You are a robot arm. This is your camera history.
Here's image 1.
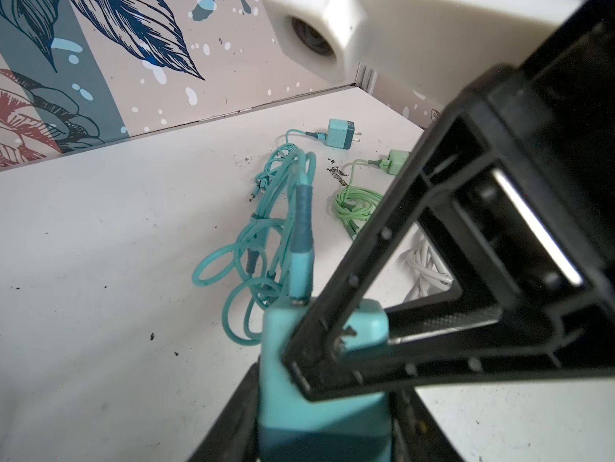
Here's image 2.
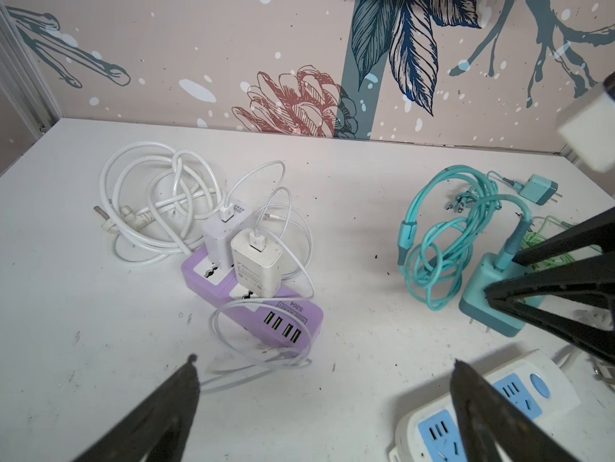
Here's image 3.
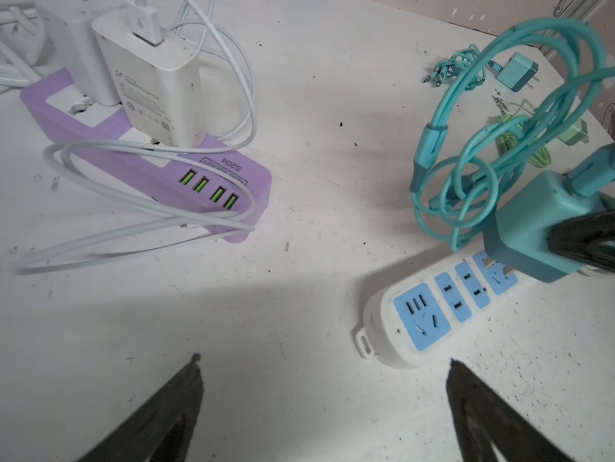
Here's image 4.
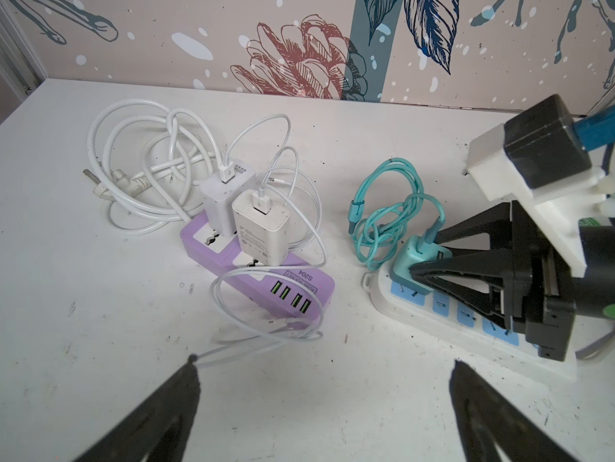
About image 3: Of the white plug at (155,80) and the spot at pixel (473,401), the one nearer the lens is the spot at pixel (473,401).
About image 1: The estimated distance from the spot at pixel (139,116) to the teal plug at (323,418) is 505 mm.
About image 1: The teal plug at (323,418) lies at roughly 77 mm from the camera.
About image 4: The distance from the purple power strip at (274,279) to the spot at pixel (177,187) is 189 mm.
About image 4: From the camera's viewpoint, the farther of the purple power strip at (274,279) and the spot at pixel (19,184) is the spot at pixel (19,184).
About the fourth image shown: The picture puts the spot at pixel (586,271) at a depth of 147 mm.
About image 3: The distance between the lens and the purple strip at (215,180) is 178 mm.
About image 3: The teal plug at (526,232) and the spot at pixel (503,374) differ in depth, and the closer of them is the teal plug at (526,232).
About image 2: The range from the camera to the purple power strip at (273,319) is 261 mm.
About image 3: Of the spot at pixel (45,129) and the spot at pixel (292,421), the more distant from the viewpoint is the spot at pixel (45,129).
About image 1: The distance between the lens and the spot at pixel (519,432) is 231 mm.
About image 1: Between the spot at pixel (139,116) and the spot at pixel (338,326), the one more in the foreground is the spot at pixel (338,326).
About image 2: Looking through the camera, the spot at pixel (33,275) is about 297 mm away.
